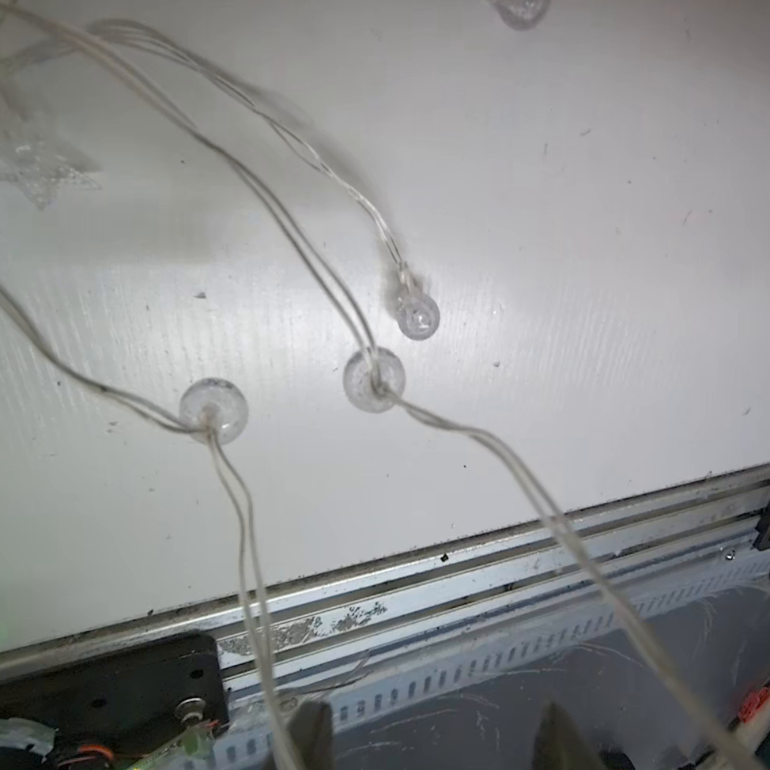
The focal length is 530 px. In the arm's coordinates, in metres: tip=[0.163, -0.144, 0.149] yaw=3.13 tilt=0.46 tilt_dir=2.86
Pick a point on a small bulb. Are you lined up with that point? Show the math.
Small bulb: at (213, 405)
Spot straight below the gripper: (276, 378)
Offset right in the image ≈ -0.024 m
Offset up in the image ≈ -0.006 m
Image right, in the arm's axes = (cos(yaw), sin(yaw)) = (cos(3.13), sin(3.13)) = (-1.000, 0.012)
Image up, in the arm's axes = (-sin(yaw), cos(yaw)) = (-0.012, -1.000)
Move = offset right × image right + offset up × image up = -0.024 × (-1.000, 0.012) + (-0.006) × (-0.012, -1.000) = (0.024, 0.006) m
Target = tip + move = (0.163, -0.144) + (0.024, 0.006) = (0.187, -0.138) m
Length of the move = √(0.024² + 0.006²) = 0.025 m
Lined up (within 0.02 m)? 0.025 ≥ 0.02, so no
